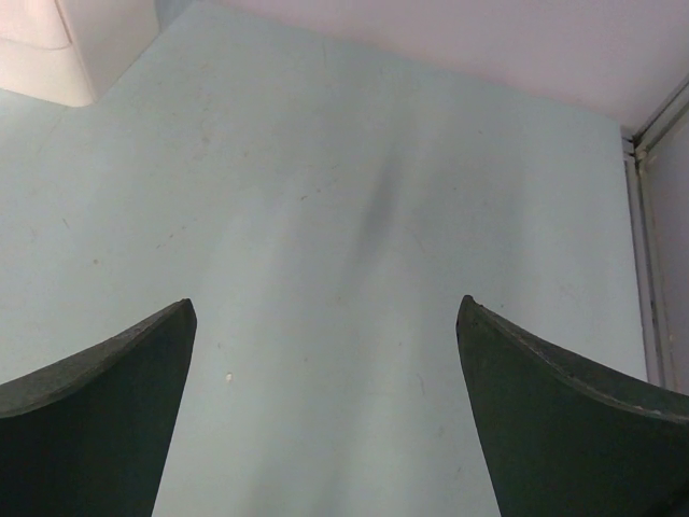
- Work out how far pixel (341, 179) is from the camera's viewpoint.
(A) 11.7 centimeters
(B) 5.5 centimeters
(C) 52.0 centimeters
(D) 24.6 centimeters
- C
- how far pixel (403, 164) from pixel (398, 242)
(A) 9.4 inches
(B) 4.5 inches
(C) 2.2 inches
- B
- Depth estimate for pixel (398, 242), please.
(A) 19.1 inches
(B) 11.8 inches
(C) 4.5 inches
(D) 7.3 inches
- A
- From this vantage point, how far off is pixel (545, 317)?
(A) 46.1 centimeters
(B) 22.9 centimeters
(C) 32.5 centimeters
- A
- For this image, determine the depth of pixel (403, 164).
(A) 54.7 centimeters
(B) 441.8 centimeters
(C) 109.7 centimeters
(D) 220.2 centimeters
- A
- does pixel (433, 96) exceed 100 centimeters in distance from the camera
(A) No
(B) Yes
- A
